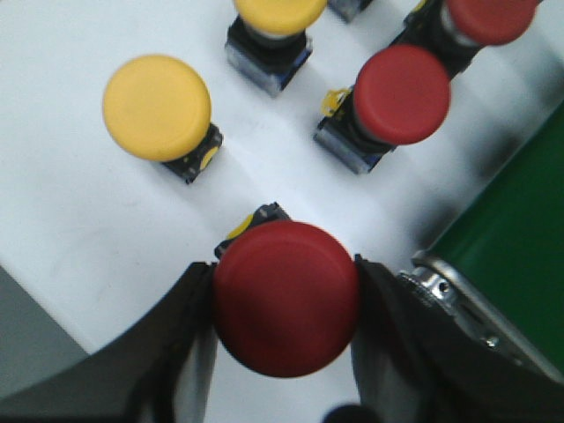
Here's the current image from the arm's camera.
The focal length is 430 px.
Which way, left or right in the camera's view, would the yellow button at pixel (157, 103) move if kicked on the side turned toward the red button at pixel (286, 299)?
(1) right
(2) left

2

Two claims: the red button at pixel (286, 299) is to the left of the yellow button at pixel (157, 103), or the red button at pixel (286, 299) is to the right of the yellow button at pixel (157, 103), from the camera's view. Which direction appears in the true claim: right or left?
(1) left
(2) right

2

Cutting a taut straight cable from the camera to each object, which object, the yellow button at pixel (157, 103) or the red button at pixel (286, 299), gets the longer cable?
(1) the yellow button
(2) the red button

1

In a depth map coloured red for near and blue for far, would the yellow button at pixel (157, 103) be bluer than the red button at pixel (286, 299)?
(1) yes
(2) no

1

